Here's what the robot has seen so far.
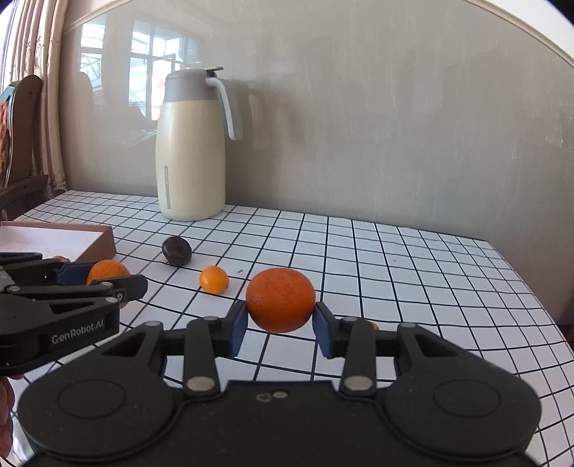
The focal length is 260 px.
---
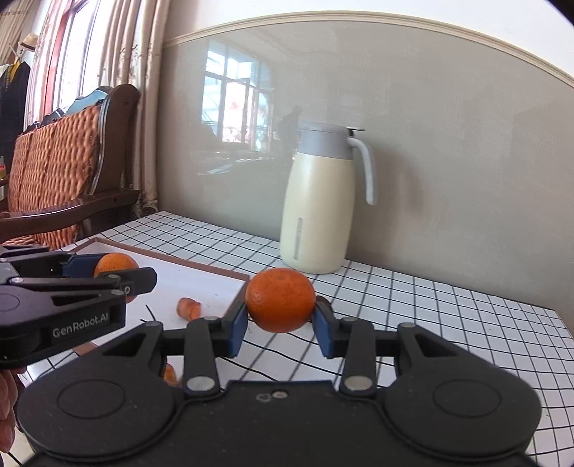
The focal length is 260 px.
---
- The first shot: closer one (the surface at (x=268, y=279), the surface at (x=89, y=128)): surface at (x=268, y=279)
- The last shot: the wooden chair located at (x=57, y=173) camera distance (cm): 71.1
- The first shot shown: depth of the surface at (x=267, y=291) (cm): 13.6
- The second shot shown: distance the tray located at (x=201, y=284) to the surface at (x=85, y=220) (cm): 52.1
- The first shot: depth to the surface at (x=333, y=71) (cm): 43.0
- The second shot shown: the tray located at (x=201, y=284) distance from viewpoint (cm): 40.7
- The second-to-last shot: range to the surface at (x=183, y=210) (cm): 45.5
